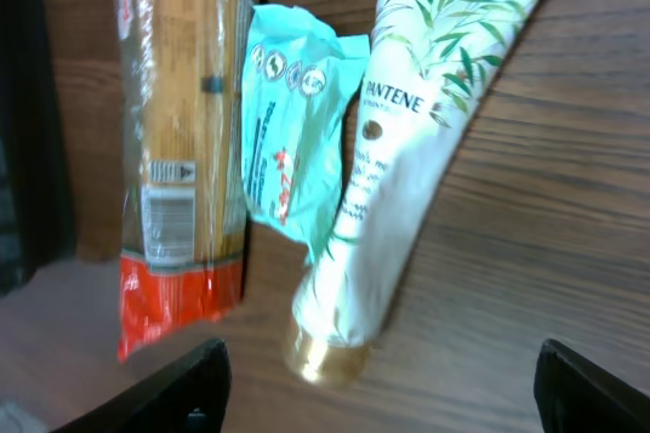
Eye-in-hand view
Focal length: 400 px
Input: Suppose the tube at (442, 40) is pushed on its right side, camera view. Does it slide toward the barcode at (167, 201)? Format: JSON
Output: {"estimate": "yes"}
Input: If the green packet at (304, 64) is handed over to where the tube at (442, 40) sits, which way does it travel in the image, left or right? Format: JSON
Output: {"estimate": "right"}
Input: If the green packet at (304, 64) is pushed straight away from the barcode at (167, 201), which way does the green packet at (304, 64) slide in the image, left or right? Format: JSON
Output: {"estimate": "right"}
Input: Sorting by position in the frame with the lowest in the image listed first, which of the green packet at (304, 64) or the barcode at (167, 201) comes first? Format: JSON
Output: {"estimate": "the barcode"}
